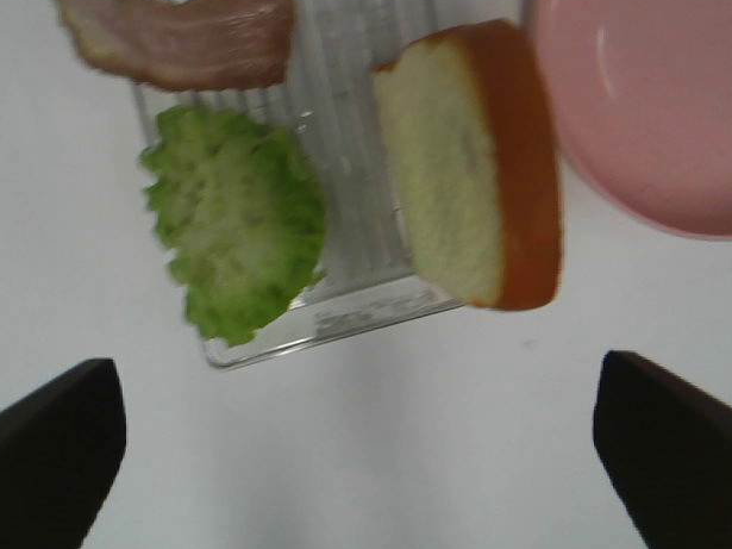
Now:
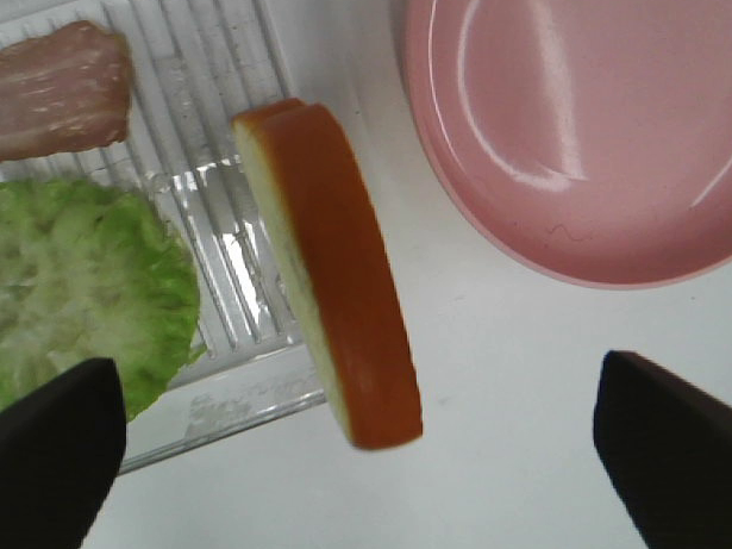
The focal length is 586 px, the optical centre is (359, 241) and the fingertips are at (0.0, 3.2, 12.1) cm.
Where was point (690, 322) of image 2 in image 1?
out of view
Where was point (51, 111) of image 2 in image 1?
[228, 52]
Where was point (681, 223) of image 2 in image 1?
out of view
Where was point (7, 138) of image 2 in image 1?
[191, 72]
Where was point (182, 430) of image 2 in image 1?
[312, 332]
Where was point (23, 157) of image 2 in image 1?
[201, 89]
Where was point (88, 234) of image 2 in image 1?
[244, 161]
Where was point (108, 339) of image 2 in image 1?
[251, 255]
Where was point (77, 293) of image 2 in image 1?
[231, 211]
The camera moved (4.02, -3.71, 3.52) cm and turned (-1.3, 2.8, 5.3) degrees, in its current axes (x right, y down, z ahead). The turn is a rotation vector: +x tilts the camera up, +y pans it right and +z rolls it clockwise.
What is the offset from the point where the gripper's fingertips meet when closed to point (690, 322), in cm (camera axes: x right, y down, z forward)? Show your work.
Same point in image 1: out of view, so can't triangulate
Estimated depth ≈ 30.7 cm
Right of the camera = (x - centre x) · depth / focal length = (690 - 359) · 30.7 / 586 = 17.3 cm
Down from the camera = (y - centre y) · depth / focal length = (322 - 241) · 30.7 / 586 = 4.2 cm
From the fingertips = (right, down, depth) - fingertips = (17.3, 4.2, 30.7) - (0.0, 3.2, 12.1) = (17.3, 1.0, 18.6) cm
Is that point where the fingertips would close? no
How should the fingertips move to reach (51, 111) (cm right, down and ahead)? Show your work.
Same point in image 1: (228, 52)
Lens distortion: small
Corrected for the turn = (228, 52) rotated by (1.3, -2.8, -5.3) degrees = (179, 49)
Parallax in x = 179 - 51 = 128 px
Pixels from centre = 179 - 359 = -180 px
Depth = (focal length · move right - pixels from centre · move ahead) / parallax = (586 · 4.02 - (-180) · 3.52) / 128 = (2355.72 - (-633.6)) / 128 = 2989.32 / 128 = 23.4 cm
Right of the camera ≈ -12.1 cm
Down from the camera ≈ -5.1 cm
From the fingertips = (right, down, depth) - fingertips = (-12.1, -5.1, 23.4) - (0.0, 3.2, 12.1) = (-12.1, -8.3, 11.3) cm
Is that point where the fingertips would close? no
